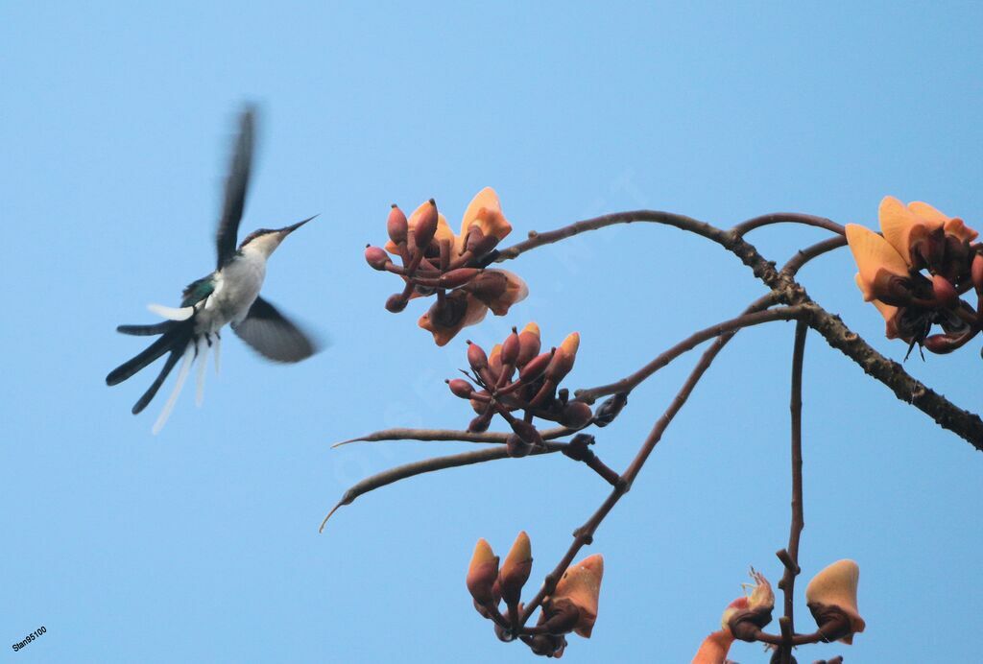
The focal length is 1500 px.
the hovering hummingbird seen at 221,299 estimated length:
5.6 inches.
camera depth of the hovering hummingbird seen at 221,299:
24.7 inches.
